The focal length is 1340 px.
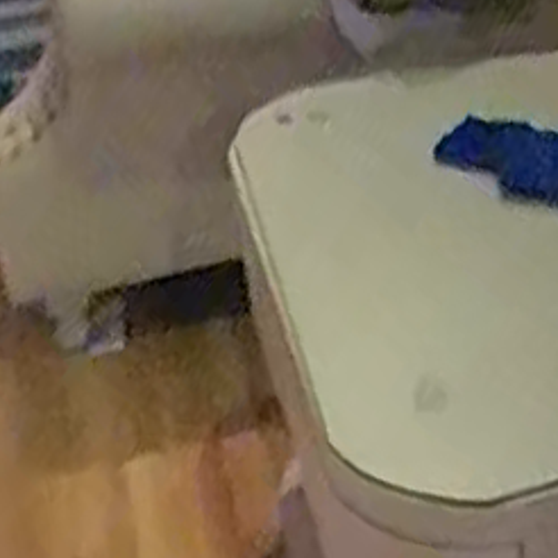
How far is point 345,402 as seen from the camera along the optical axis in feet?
4.075

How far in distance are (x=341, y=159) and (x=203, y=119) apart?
37.5 cm

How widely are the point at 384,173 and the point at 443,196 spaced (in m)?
0.067

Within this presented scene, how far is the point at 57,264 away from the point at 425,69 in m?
0.705

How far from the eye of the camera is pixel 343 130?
4.116 feet

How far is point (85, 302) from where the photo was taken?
1.756m

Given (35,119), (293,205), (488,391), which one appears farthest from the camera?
(35,119)

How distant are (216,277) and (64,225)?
250mm

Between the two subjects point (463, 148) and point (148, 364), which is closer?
point (463, 148)

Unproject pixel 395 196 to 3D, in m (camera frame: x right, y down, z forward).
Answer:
(0.107, -0.076, 1.229)

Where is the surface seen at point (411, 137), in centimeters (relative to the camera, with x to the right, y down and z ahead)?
(12.2, -13.1, 123.1)

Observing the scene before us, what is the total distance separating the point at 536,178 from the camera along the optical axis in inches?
44.75

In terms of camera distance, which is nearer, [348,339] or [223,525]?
[348,339]

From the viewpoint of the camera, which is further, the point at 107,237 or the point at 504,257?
the point at 107,237

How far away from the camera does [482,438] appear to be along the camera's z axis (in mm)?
1145

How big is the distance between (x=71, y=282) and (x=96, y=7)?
36.8 centimetres

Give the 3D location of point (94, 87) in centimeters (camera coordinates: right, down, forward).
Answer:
(-24.3, -25.1, 173.7)

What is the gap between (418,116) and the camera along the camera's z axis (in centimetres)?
123.8

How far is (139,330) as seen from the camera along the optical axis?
173.7cm

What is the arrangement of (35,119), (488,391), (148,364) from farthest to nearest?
(148,364) > (35,119) > (488,391)

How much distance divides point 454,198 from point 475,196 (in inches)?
0.83

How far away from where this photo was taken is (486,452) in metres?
1.132

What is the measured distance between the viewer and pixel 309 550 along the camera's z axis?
60.46 inches
